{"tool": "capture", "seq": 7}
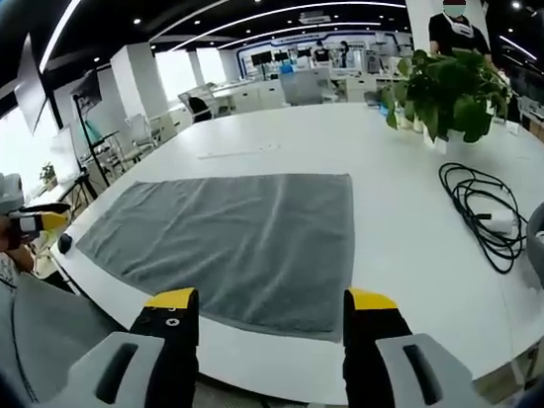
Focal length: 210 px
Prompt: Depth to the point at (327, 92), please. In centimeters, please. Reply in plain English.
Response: The camera sees the point at (327, 92) at a depth of 228.4 centimetres.

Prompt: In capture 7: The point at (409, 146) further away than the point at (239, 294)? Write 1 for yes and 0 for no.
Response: 1

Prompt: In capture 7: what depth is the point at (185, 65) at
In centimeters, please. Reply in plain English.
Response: The point at (185, 65) is at a depth of 498.5 centimetres.

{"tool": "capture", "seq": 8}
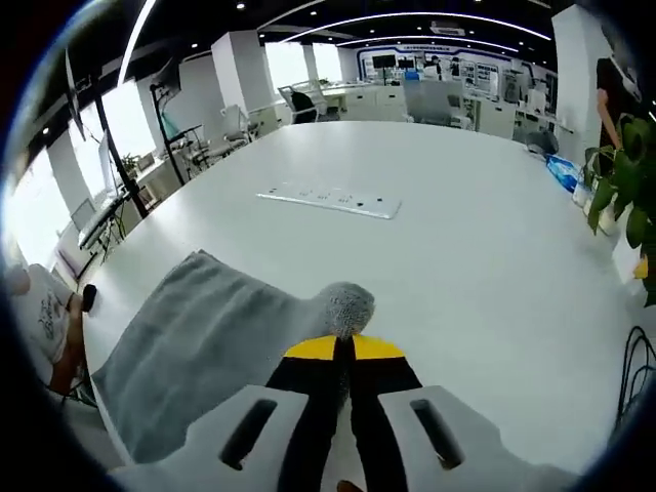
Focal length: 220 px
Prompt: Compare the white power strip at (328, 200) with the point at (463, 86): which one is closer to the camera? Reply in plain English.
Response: Of the white power strip at (328, 200) and the point at (463, 86), the lower depth value goes to the white power strip at (328, 200).

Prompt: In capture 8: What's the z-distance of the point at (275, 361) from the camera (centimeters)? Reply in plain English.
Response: Measured from the camera, the point at (275, 361) is 17.7 centimetres away.

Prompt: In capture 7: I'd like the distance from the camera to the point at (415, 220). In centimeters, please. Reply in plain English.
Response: From where the picture was taken, the point at (415, 220) is about 29.3 centimetres away.

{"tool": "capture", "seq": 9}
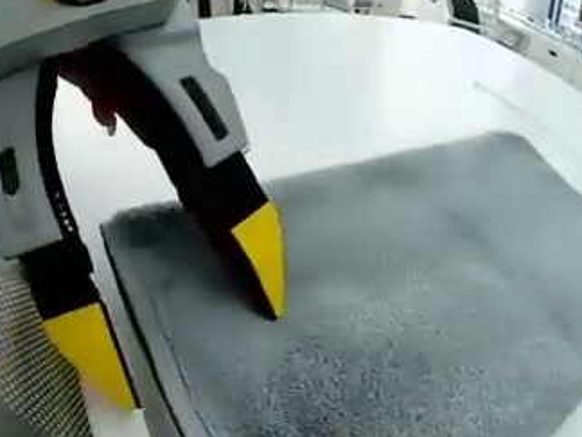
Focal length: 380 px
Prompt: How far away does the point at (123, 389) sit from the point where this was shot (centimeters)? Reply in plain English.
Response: The z-distance from the camera to the point at (123, 389) is 11.5 centimetres.

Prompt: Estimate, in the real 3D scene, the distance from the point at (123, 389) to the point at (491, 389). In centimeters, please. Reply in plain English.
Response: The distance separating the point at (123, 389) and the point at (491, 389) is roughly 15.0 centimetres.

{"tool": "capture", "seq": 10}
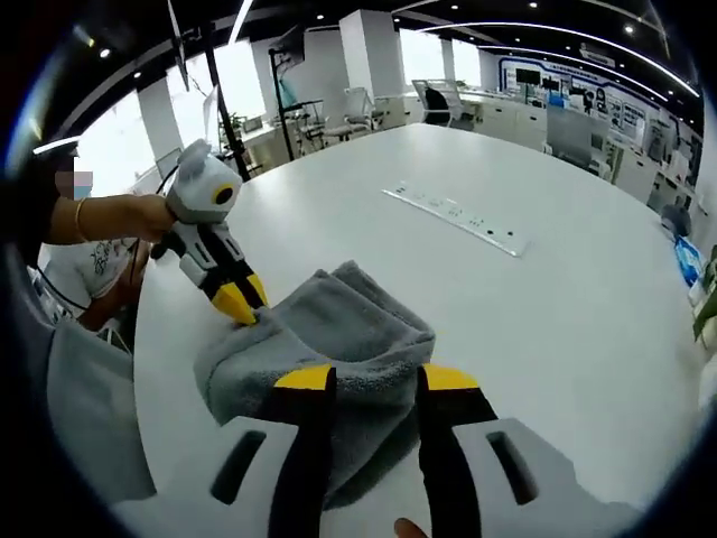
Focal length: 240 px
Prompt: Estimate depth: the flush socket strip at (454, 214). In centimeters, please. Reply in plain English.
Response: The flush socket strip at (454, 214) appears at a camera distance of 37.0 centimetres.

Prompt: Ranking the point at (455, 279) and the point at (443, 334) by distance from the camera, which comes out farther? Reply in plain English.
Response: When the point at (455, 279) and the point at (443, 334) are compared by camera distance, the farther is the point at (455, 279).

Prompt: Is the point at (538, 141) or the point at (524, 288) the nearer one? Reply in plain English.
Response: Of the point at (524, 288) and the point at (538, 141), the one nearer the lens is the point at (524, 288).

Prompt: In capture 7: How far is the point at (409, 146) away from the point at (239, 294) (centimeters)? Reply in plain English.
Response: The straight-line distance between the point at (409, 146) and the point at (239, 294) is 57.5 centimetres.

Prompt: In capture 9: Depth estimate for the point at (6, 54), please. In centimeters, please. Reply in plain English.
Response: The z-distance from the camera to the point at (6, 54) is 7.7 centimetres.

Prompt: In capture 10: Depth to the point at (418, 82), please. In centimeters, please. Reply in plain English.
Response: By my estimate, the point at (418, 82) is 190.8 centimetres from the camera.

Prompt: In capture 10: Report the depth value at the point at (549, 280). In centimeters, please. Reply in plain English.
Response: The camera is separated from the point at (549, 280) by 24.1 centimetres.

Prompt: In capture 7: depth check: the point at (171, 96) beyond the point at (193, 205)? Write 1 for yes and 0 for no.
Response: 1

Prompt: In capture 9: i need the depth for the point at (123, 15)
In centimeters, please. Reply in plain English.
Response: The camera is separated from the point at (123, 15) by 9.4 centimetres.

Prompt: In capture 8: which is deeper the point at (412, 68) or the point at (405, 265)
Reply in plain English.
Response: Of the point at (412, 68) and the point at (405, 265), the one farther from the camera is the point at (412, 68).

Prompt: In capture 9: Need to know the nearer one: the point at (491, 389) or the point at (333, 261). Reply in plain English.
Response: Depth-wise, of the point at (491, 389) and the point at (333, 261), the nearer is the point at (491, 389).

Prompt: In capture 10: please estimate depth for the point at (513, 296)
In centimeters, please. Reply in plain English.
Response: From where the picture was taken, the point at (513, 296) is about 23.6 centimetres away.

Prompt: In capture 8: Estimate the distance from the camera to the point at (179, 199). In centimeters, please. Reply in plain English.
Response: The depth of the point at (179, 199) is 54.2 centimetres.

